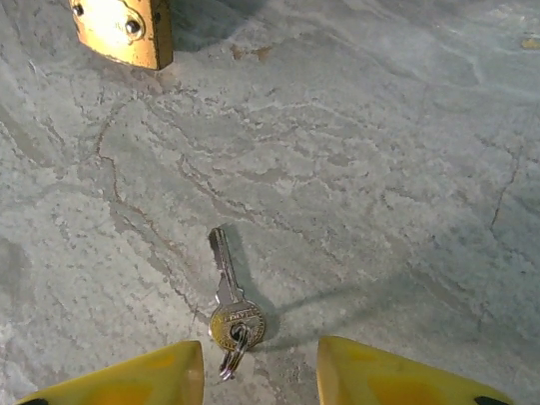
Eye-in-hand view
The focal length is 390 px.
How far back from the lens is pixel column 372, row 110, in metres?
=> 0.104 m
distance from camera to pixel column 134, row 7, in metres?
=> 0.098 m
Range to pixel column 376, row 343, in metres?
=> 0.101 m
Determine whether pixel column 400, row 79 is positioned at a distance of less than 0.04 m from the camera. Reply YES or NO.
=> NO
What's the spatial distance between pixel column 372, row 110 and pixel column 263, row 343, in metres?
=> 0.070 m
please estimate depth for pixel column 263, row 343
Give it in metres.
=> 0.107 m
